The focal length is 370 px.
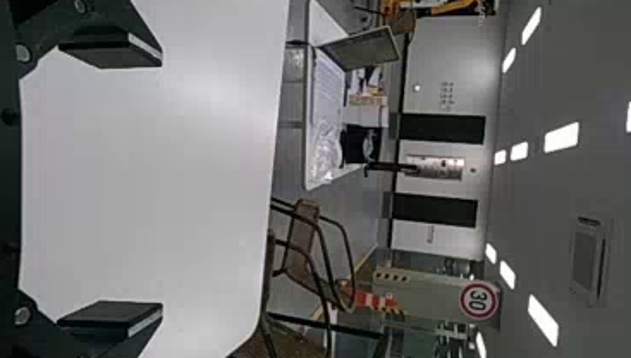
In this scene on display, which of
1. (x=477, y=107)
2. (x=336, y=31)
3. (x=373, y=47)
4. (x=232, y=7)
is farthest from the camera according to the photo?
(x=477, y=107)

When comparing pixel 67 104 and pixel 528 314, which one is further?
pixel 528 314

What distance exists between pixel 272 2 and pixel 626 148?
12.258 feet

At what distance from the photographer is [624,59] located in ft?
10.89

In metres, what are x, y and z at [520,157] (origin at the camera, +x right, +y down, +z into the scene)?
(3.889, -0.410, 6.881)

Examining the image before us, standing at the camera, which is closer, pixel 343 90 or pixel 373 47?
pixel 373 47

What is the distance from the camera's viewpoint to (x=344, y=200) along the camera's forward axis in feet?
18.71

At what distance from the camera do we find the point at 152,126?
16.13 inches

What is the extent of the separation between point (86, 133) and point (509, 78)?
32.563 feet

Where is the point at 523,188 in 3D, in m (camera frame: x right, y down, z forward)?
(3.677, 0.166, 6.389)

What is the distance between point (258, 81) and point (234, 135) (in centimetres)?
11.4

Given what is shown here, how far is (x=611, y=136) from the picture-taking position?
3423mm

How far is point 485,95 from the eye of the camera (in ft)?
30.58

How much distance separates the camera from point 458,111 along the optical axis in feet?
31.30

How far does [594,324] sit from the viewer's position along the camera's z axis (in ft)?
10.93

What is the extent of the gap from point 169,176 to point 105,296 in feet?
0.46

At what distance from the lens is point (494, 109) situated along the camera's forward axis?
925.7 cm

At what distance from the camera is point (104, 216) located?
1.190ft

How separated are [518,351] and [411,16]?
17.110 feet

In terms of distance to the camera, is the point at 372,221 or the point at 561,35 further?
the point at 372,221

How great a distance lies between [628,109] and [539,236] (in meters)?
2.57

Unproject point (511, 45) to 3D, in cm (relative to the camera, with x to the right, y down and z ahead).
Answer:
(479.8, -326.8, 887.7)

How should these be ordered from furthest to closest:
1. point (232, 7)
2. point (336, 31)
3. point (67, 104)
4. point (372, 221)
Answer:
point (372, 221) > point (336, 31) > point (232, 7) > point (67, 104)
